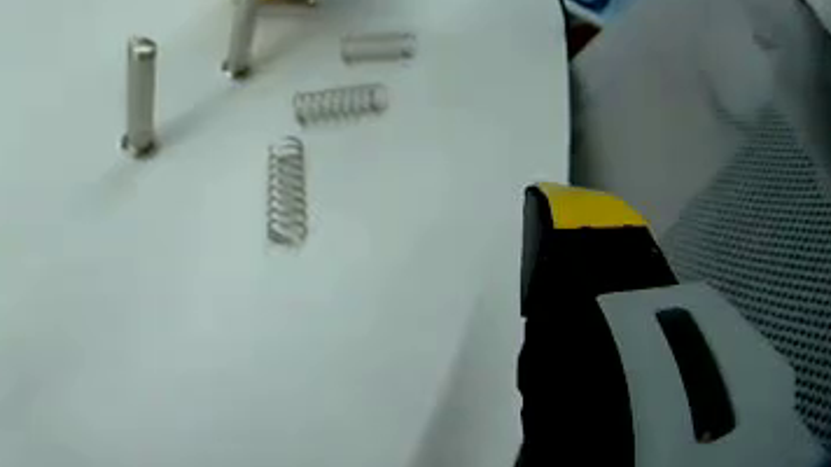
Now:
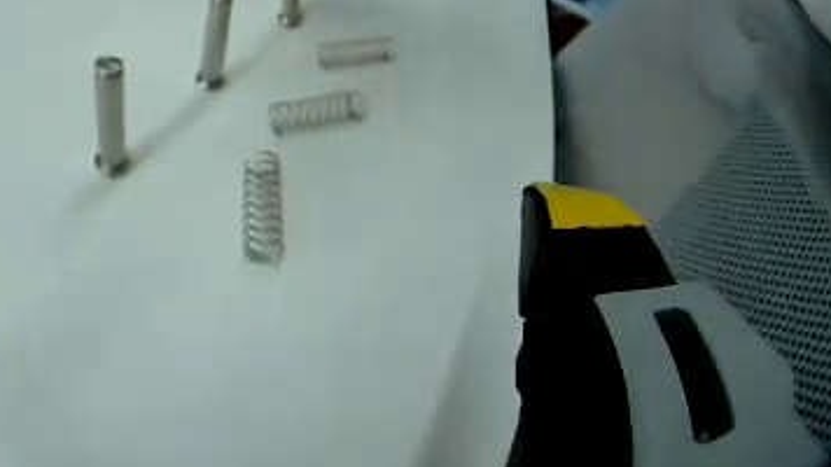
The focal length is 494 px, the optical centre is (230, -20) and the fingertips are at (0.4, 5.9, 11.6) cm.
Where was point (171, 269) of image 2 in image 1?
[193, 251]
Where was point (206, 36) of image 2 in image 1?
[234, 26]
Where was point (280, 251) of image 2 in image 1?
[302, 235]
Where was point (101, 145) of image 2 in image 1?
[129, 126]
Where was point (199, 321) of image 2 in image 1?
[219, 302]
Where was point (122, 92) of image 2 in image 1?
[153, 73]
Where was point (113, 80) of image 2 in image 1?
[145, 60]
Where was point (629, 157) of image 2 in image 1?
[642, 160]
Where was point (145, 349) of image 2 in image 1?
[164, 329]
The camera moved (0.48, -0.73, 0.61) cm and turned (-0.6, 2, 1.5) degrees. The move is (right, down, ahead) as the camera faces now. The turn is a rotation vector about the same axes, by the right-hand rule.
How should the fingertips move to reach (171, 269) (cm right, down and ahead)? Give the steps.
Same point in image 1: (193, 251)
Lens distortion: too large to triangulate
Depth by eye ≈ 16.6 cm
Right of the camera ≈ -2.3 cm
Down from the camera ≈ 11.1 cm
Offset = (right, down, depth) − fingertips = (-2.3, 11.1, 16.6) − (0.4, 5.9, 11.6) = (-2.7, 5.2, 5.0) cm
Would the fingertips close on that exact spot? no
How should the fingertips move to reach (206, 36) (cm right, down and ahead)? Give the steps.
Same point in image 1: (234, 26)
Lens distortion: small
Without the rotation = (234, 26) rotated by (0.6, -2, -1.5) degrees = (218, 21)
Parallax in y = 21 − 36 = -15 px
Pixels from centre = 21 − (-20) = 41 px
Depth = (focal length × move down − pixels from centre × move ahead) / parallax = (494 × (-0.73) − 41 × 0.61) / (-15) = (-360.62 − 25.01) / (-15) = -385.63 / (-15) = 25.7 cm
Right of the camera = (x − centre x) × depth / focal length = (206 − 230) × 25.7 / 494 = -1.2 cm
Down from the camera = (y − centre y) × depth / focal length = (36 − (-20)) × 25.7 / 494 = 2.9 cm
Offset = (right, down, depth) − fingertips = (-1.2, 2.9, 25.7) − (0.4, 5.9, 11.6) = (-1.6, -3.0, 14.1) cm
Would the fingertips close on that exact spot? no
